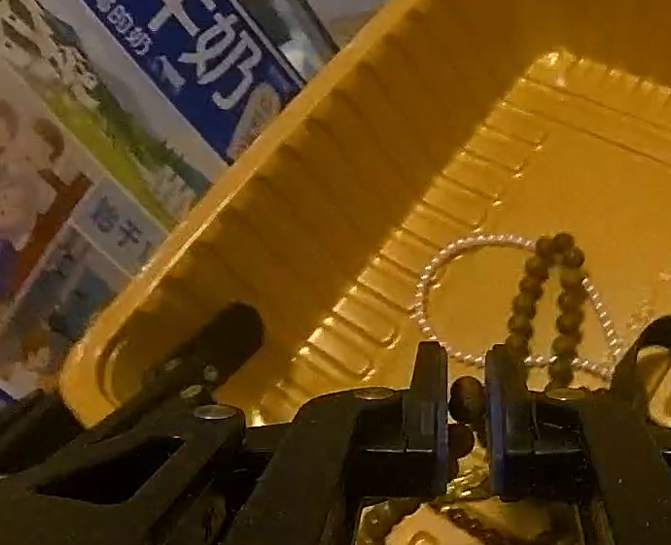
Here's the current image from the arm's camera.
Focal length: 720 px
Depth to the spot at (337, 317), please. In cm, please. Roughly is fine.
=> 29 cm.
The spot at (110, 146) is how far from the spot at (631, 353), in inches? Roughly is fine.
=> 11 in.
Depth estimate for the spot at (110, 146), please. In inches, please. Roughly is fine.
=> 15 in.
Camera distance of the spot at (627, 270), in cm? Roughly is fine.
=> 25 cm.
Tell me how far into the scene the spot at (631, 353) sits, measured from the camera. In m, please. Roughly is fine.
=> 0.22 m.
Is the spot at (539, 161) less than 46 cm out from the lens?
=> Yes.
